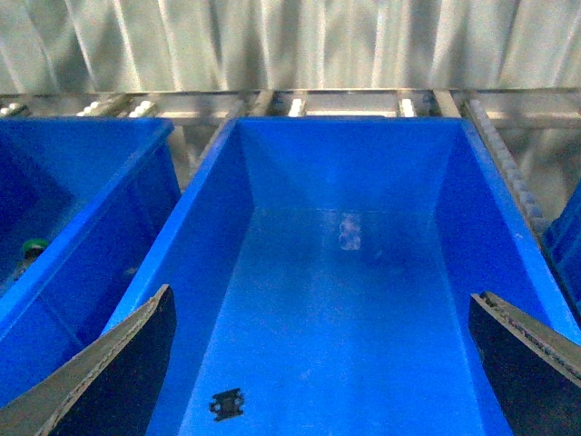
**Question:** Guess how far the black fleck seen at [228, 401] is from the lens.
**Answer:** 394 millimetres.

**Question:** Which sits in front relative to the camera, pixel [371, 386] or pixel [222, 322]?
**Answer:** Pixel [371, 386].

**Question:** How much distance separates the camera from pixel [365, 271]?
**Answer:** 547 millimetres.

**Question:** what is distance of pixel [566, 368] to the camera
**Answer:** 70 millimetres.

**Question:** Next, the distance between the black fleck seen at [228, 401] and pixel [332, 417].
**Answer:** 114 millimetres.

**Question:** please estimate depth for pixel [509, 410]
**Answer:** 86 millimetres.

